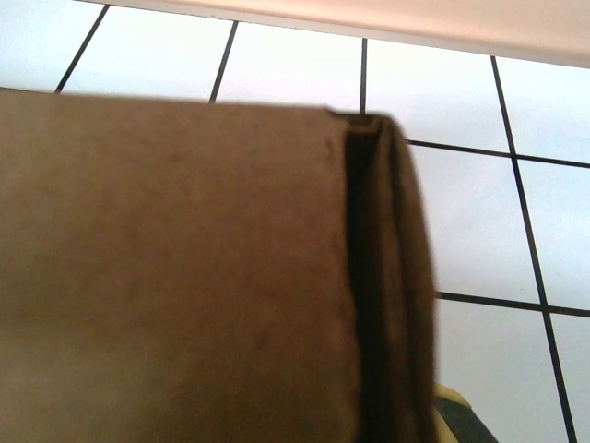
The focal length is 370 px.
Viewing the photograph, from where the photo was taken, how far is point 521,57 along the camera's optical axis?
280 mm

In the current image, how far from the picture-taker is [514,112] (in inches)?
9.93

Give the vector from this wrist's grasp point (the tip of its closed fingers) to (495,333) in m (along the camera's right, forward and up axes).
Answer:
(0.098, 0.088, -0.020)

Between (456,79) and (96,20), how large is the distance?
27.0cm

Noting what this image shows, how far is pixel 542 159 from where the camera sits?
0.770 feet

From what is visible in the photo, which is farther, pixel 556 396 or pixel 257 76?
pixel 257 76

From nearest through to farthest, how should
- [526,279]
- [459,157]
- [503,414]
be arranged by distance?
[503,414] → [526,279] → [459,157]

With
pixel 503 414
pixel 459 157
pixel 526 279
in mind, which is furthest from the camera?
pixel 459 157

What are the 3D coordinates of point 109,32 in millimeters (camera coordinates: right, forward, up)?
(-135, 263, 140)

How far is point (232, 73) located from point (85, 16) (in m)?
0.126

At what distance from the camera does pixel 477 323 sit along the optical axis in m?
0.183

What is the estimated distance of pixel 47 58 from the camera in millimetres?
248

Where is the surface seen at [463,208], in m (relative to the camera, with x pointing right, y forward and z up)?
(0.099, 0.214, 0.010)

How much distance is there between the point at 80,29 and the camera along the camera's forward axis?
263 mm

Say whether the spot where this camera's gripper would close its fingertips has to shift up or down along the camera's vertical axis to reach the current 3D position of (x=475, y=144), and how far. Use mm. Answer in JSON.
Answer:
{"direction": "up", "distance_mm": 87}

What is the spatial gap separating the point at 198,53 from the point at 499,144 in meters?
0.216

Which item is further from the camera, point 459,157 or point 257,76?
point 257,76

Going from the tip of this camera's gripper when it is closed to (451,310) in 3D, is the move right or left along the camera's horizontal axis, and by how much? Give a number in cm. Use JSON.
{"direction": "right", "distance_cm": 7.8}

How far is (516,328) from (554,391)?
0.031 meters

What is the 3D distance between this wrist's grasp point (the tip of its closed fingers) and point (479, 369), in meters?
0.122

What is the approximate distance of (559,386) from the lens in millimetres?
171

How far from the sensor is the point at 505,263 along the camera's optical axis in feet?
0.652

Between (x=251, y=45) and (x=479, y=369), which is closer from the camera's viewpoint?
(x=479, y=369)

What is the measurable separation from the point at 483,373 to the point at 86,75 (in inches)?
11.64

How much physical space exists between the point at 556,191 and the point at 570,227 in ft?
0.082

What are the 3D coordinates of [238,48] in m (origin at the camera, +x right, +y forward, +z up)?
(-0.041, 0.263, 0.128)

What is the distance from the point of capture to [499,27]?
11.32 inches
